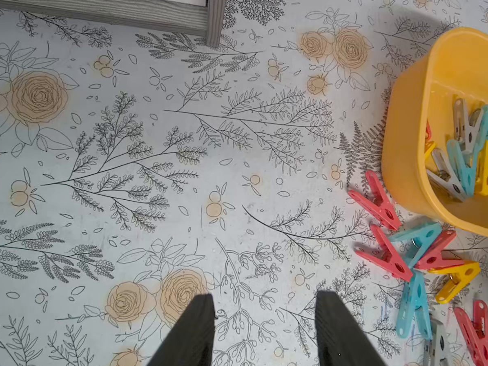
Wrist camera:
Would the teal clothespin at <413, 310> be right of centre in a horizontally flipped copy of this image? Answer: No.
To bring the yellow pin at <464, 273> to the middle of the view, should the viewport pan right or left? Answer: Right.
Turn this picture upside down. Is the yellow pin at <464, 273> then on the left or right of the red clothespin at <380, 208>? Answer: Left.
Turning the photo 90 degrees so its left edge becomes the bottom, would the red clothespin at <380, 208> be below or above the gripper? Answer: Above.
